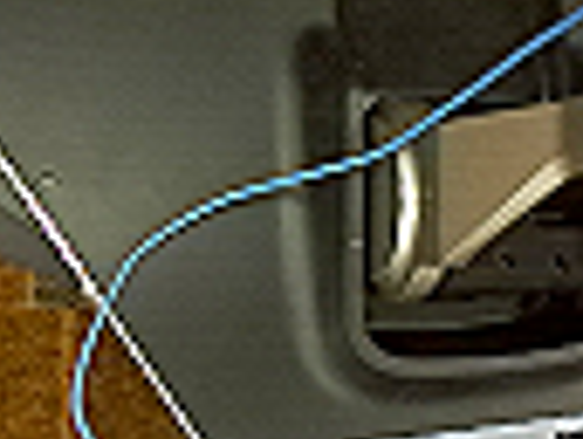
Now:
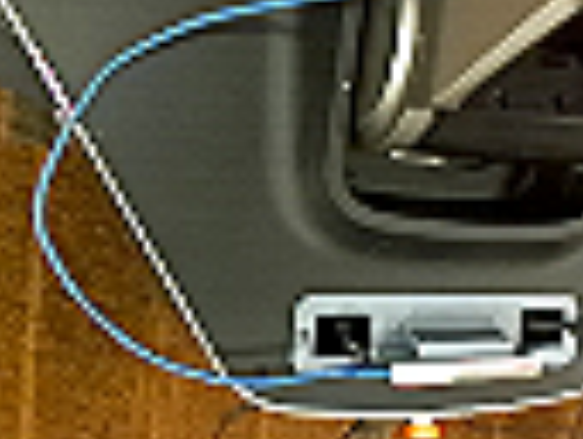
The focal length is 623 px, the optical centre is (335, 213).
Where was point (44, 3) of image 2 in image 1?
[72, 205]
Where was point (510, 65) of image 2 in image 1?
[509, 229]
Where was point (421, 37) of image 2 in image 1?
[424, 200]
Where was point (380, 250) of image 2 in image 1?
[409, 394]
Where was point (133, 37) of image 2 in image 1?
[157, 223]
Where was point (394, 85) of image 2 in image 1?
[404, 241]
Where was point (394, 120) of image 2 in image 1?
[408, 274]
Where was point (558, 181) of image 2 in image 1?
[571, 298]
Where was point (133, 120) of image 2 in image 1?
[160, 301]
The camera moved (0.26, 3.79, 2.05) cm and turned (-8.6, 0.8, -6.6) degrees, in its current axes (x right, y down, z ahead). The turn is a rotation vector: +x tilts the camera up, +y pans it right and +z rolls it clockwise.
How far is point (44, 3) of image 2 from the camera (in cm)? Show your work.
Same point in image 1: (72, 205)
Lens distortion: small
Corrected for the turn = (72, 205) rotated by (8.6, -0.8, 6.6) degrees = (65, 79)
Shift in y = 79 - 3 = 76 px
Pixels from centre = 79 - 213 = -134 px
Depth = (focal length * move down - pixels from centre * move ahead) / shift = (623 * 3.79 - (-134) * 2.05) / 76 = (2361.17 - (-274.7)) / 76 = 2635.87 / 76 = 34.7 cm
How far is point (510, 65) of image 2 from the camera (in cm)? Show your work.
Same point in image 1: (509, 229)
Lens distortion: small
Corrected for the turn = (509, 229) rotated by (8.6, -0.8, 6.6) degrees = (503, 155)
Shift in y = 155 - 65 = 90 px
Pixels from centre = 155 - 213 = -58 px
Depth = (focal length * move down - pixels from centre * move ahead) / shift = (623 * 3.79 - (-58) * 2.05) / 90 = (2361.17 - (-118.9)) / 90 = 2480.07 / 90 = 27.6 cm
